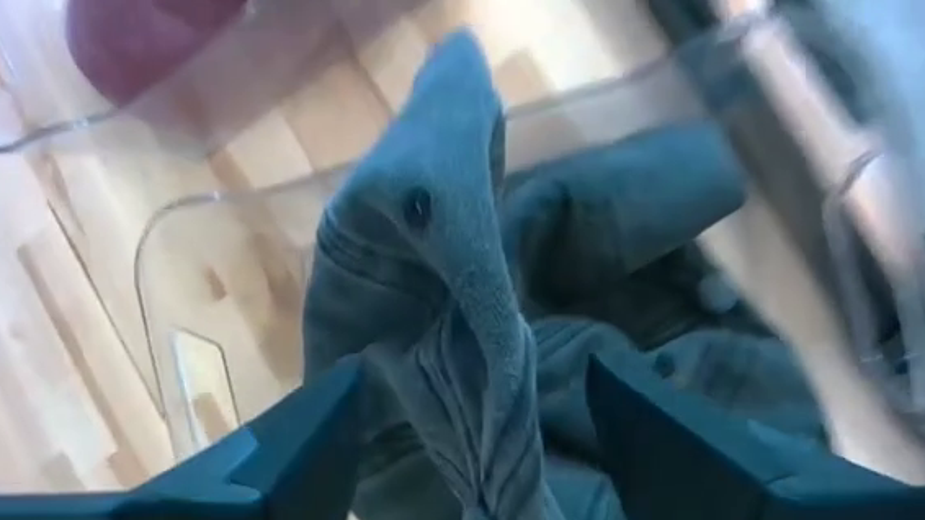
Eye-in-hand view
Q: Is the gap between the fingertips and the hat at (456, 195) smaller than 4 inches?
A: yes
